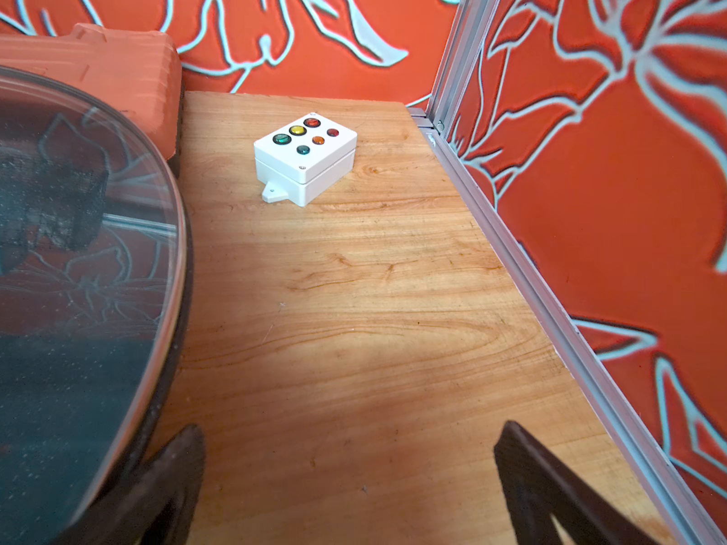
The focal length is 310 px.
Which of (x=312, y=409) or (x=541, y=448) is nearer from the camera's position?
(x=541, y=448)

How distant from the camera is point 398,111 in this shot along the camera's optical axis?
419 mm

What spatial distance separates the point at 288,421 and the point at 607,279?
0.927ft

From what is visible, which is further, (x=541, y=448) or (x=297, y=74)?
(x=297, y=74)

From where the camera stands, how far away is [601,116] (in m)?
0.27

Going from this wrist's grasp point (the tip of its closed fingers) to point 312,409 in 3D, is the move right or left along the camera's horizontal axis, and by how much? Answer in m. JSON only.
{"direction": "left", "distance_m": 0.026}

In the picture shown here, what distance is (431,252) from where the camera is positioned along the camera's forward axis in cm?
26.5

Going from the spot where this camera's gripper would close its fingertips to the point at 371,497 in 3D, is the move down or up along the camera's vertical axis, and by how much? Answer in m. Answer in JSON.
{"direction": "down", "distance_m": 0.054}

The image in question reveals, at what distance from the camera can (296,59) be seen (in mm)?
389

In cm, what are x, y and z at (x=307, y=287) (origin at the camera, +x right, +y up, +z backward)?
(-4.1, -1.0, -22.1)

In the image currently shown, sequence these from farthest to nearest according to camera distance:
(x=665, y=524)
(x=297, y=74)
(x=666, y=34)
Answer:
(x=297, y=74) > (x=666, y=34) > (x=665, y=524)

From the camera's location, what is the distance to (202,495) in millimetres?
141

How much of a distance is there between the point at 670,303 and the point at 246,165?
365 millimetres

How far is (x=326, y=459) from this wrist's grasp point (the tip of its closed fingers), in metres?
0.08

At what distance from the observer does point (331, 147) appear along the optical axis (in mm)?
271

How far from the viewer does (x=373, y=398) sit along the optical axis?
18.1cm

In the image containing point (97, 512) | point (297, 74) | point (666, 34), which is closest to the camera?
point (97, 512)

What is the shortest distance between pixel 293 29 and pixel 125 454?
0.43 metres

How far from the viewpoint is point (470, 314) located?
0.761ft

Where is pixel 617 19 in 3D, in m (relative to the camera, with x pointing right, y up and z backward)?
(0.205, 0.191, -0.251)

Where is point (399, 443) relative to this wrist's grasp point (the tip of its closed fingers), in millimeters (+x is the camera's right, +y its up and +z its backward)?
(22, -39, -73)

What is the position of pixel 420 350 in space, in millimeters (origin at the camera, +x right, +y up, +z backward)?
(37, -48, -207)

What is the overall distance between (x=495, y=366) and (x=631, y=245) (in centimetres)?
15.4

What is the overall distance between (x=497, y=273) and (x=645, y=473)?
165mm

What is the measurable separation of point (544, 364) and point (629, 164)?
16.8cm

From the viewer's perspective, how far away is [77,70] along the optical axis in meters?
0.24

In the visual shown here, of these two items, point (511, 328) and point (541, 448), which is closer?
point (541, 448)
